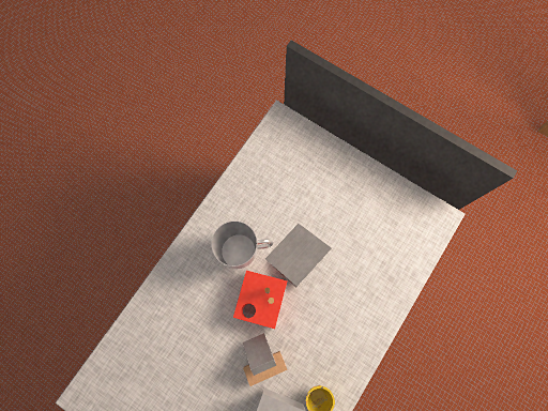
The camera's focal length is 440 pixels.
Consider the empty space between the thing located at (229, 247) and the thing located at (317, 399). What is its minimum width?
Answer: 11.7 inches
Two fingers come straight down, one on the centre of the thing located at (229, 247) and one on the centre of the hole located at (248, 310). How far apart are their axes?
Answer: 5.6 inches
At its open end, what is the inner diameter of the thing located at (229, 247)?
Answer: 3.8 inches
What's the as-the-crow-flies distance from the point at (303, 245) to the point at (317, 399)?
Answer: 13.6 inches
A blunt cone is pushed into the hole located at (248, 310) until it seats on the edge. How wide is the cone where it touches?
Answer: 1.3 inches
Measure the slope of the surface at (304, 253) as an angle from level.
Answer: 25°
